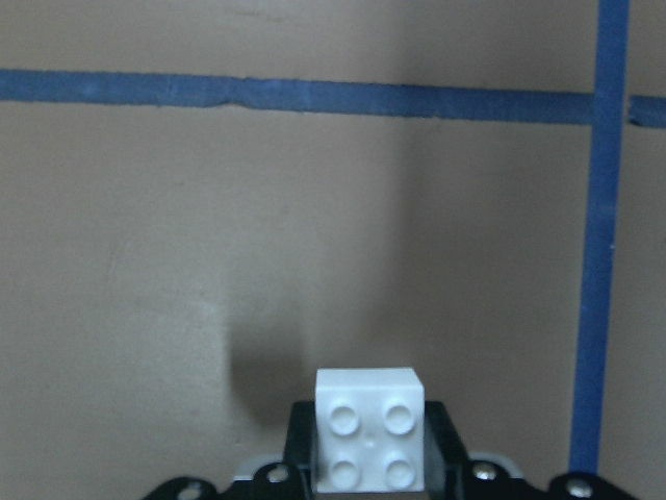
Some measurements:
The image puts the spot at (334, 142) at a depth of 15.9 cm.
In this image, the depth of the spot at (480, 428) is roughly 16.5 cm.
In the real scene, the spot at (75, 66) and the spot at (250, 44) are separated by 5.7 cm, point to point.
